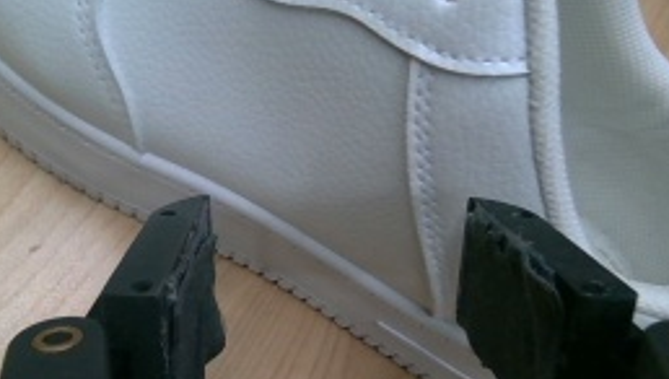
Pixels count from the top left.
**depth of the point at 73,263
Use cm.**
14.7

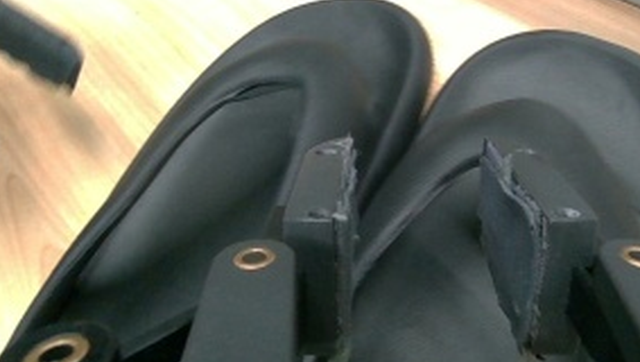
**depth of the point at 498,55
Use cm.**
20.4

